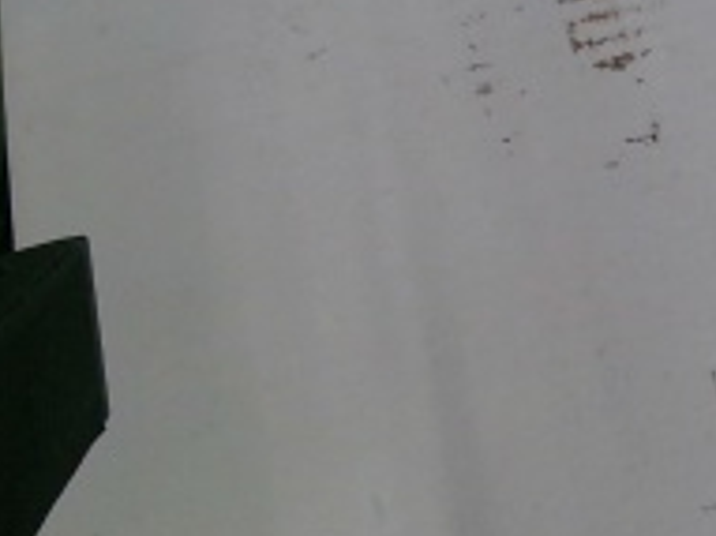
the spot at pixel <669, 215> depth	29.9 cm.
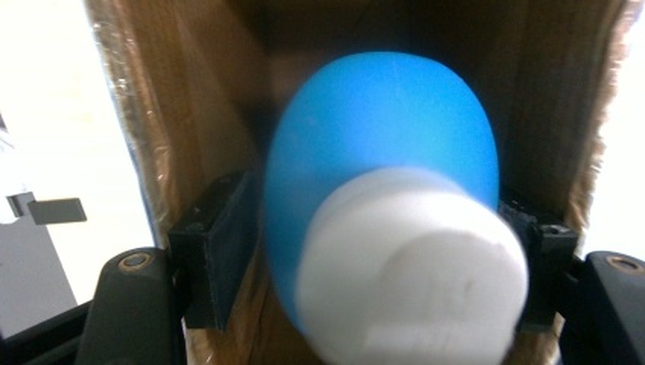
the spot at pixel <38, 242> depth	29.3 cm.
